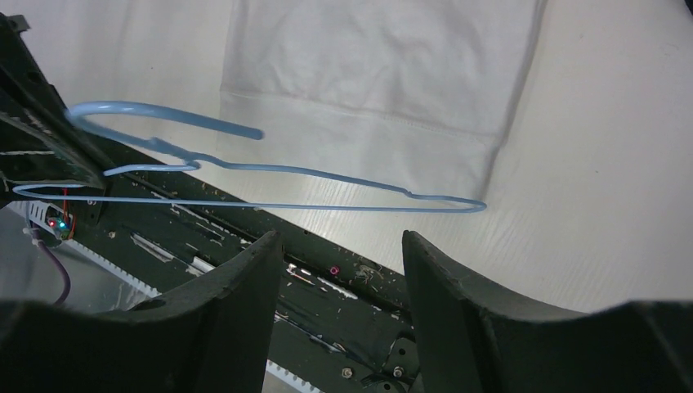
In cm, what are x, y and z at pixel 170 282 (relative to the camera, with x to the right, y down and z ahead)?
(-21.6, 10.4, 43.6)

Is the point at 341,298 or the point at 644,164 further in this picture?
the point at 341,298

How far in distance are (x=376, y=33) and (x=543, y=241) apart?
0.248m

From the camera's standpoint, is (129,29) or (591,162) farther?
(129,29)

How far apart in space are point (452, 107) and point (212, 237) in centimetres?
30.2

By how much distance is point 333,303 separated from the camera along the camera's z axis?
1.219ft

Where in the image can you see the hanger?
(282,169)

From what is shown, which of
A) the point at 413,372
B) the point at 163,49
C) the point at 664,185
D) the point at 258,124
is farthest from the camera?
the point at 163,49

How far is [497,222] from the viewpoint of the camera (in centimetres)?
31.8

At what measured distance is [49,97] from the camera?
0.231m

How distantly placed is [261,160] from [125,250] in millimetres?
231

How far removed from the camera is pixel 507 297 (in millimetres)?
79

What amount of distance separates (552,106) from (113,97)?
514mm

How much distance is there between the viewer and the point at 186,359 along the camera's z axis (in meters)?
0.062

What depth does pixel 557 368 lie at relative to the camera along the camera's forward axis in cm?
4.8

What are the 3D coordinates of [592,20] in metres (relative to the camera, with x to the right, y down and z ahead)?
(0.204, -0.147, 0.289)

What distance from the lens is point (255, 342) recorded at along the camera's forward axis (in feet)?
0.348

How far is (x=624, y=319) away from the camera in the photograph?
36 mm
